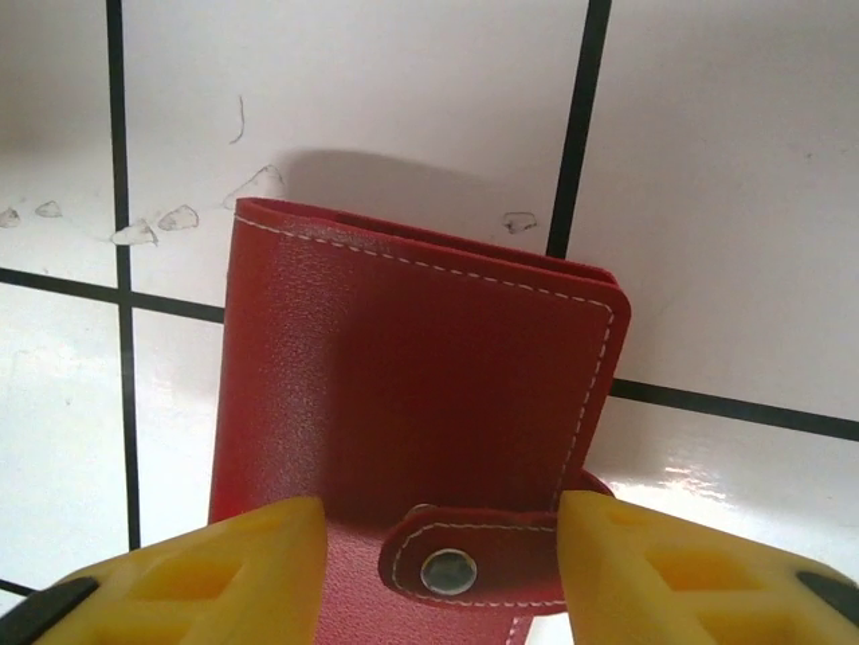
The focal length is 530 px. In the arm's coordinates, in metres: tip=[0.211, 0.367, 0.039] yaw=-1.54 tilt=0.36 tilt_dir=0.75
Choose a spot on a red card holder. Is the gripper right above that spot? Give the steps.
Red card holder: pixel (416, 376)
Where the gripper would land: (440, 524)
Offset right in the picture ≈ -0.004 m
Offset up in the picture ≈ 0.027 m
Picture right, in the arm's axes = (cos(yaw), sin(yaw)) = (cos(-1.54), sin(-1.54)) = (0.031, -1.000)
Picture up, in the arm's axes = (-sin(yaw), cos(yaw)) = (1.000, 0.031)
Move = offset right × picture right + offset up × picture up = -0.004 × (0.031, -1.000) + 0.027 × (1.000, 0.031) = (0.027, 0.005) m
Target = tip + move = (0.211, 0.367) + (0.027, 0.005) = (0.238, 0.372) m
Length of the move = √(0.027² + 0.005²) = 0.027 m
Lined up (within 0.02 m)? 0.027 ≥ 0.02, so no
